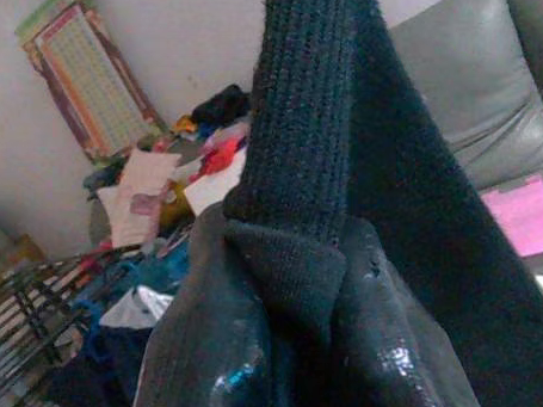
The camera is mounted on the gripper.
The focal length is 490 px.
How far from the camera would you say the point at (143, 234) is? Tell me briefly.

55.1 in from the camera.

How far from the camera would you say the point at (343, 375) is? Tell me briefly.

2.4 in from the camera.

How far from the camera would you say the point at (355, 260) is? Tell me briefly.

2.8 in from the camera.

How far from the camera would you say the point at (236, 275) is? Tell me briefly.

2.6 in from the camera.

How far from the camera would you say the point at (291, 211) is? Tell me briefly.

2.7 in from the camera.

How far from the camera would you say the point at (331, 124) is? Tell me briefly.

2.8 in from the camera.

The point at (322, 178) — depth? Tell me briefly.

2.7 in from the camera.

